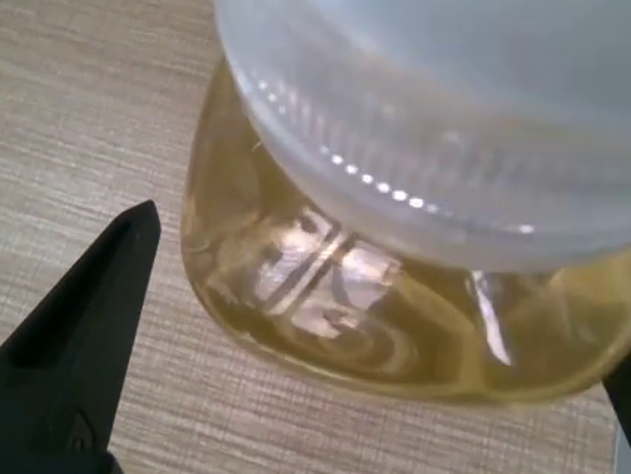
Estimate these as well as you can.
Between the spot at (85, 312) and the spot at (110, 82), what's closest to the camera?
The spot at (85, 312)
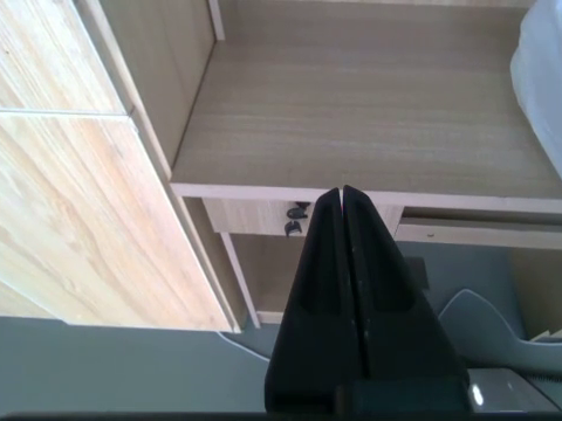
Between the spot at (197, 214) and the spot at (79, 386), what's closest to the camera?
The spot at (197, 214)
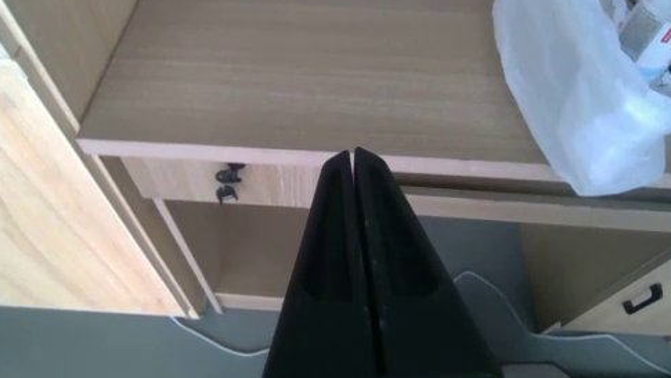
Between the spot at (259, 243) and the spot at (220, 18), what's closest to the camera?
The spot at (220, 18)
